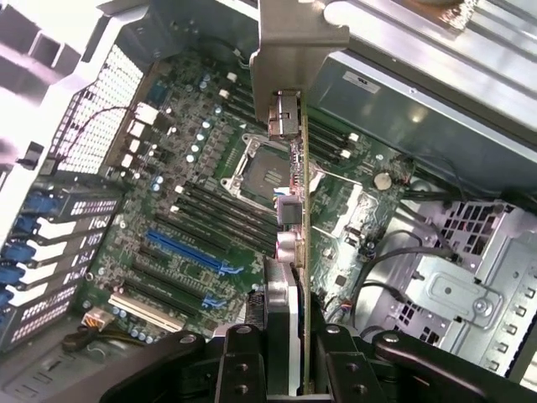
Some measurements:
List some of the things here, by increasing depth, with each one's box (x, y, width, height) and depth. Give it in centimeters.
black cable: [498, 189, 39, 25], 30.9 cm
black cable: [61, 326, 85, 26], 32.2 cm
black cable: [198, 35, 51, 35], 34.5 cm
black cable: [399, 203, 52, 47], 36.6 cm
black cable: [351, 247, 102, 80], 37.0 cm
black cable: [359, 325, 27, 14], 37.1 cm
black cable: [402, 190, 60, 12], 38.8 cm
black cable: [362, 281, 44, 22], 39.0 cm

